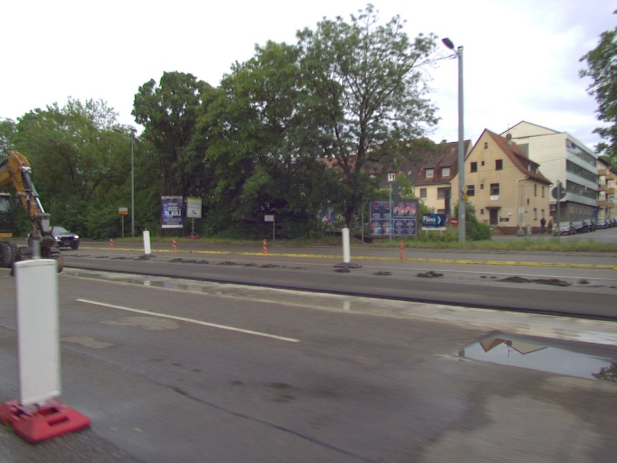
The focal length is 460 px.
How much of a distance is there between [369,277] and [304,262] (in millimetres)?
6379

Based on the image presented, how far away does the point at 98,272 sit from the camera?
16.8 meters

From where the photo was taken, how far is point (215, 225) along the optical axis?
37189 mm

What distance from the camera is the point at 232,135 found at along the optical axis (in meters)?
34.2

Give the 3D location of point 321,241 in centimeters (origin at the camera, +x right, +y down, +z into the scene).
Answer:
(93, 68, 3358)

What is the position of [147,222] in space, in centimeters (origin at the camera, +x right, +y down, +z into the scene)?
(-1612, -86, 4550)

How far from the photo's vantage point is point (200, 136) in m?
39.5

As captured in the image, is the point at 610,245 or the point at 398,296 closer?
the point at 398,296

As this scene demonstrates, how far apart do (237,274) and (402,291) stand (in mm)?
5847

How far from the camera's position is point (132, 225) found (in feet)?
137

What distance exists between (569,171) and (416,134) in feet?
153

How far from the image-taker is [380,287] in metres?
10.8

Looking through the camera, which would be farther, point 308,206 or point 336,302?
point 308,206

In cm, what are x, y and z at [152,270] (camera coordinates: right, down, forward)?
(-567, 138, 1649)

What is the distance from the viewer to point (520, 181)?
55.0m

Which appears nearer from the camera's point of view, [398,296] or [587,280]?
[398,296]

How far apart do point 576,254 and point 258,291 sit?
574 inches

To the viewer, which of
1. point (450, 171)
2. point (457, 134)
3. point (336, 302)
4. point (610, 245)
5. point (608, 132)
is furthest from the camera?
point (450, 171)

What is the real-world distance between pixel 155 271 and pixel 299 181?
19905 mm

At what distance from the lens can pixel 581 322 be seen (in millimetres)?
7388

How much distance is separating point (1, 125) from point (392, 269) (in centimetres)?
6795

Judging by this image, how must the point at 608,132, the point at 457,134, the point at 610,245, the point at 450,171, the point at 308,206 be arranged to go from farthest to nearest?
the point at 450,171
the point at 308,206
the point at 608,132
the point at 457,134
the point at 610,245

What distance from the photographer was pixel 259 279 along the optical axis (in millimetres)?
12949
